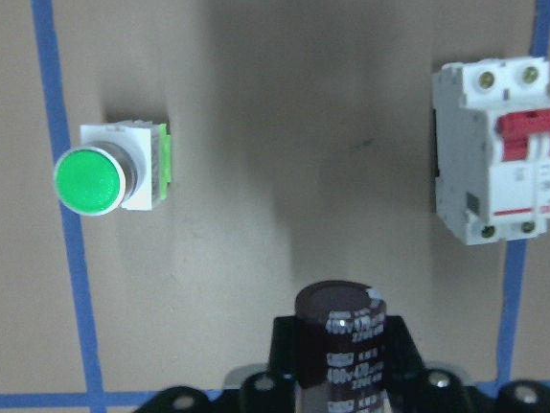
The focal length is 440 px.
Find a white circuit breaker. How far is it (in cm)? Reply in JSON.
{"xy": [512, 140], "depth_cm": 15.8}
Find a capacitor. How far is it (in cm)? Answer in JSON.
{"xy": [339, 312], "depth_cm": 13.7}
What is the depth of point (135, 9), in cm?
20.7
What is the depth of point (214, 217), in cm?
23.1
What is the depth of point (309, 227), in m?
0.233
